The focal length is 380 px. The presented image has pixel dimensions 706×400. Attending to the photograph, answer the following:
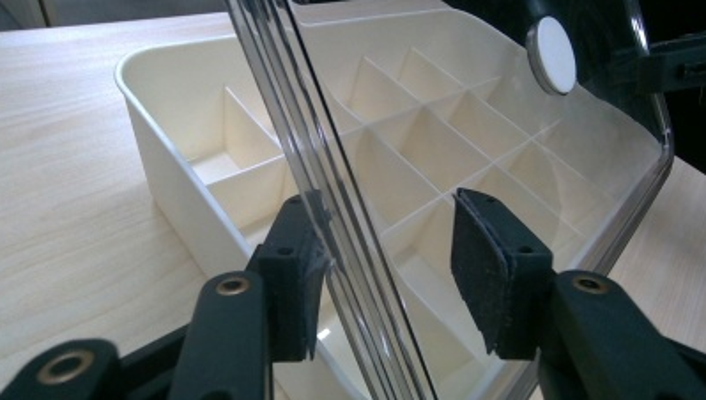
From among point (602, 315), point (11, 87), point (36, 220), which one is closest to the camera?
point (602, 315)

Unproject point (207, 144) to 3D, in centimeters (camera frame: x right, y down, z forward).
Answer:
(-8.8, -3.4, 23.2)

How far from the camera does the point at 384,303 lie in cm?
8.5

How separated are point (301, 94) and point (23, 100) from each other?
255 mm

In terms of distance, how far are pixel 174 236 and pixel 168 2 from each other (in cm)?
185.7

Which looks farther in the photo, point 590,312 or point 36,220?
point 36,220

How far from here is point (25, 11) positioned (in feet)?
3.71

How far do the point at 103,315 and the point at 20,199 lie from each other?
82 millimetres

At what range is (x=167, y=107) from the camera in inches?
7.82

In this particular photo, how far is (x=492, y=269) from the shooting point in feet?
0.25

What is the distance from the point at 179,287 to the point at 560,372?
0.17 meters

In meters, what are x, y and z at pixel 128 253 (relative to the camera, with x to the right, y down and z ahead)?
(-0.112, 0.027, 0.190)

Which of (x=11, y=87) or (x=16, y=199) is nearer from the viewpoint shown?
(x=16, y=199)

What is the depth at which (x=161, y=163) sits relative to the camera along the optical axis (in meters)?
0.16

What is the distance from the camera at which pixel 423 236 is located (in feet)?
0.72

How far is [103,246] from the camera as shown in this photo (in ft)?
0.62

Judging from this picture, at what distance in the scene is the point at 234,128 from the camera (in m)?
0.22

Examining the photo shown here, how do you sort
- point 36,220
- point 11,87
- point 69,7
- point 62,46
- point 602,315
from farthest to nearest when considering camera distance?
point 69,7 → point 62,46 → point 11,87 → point 36,220 → point 602,315

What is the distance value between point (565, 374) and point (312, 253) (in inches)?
1.98

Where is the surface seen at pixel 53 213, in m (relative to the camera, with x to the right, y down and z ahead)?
(-0.152, 0.007, 0.192)

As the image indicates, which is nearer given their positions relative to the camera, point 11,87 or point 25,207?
point 25,207

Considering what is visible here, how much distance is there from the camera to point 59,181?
20.4 centimetres
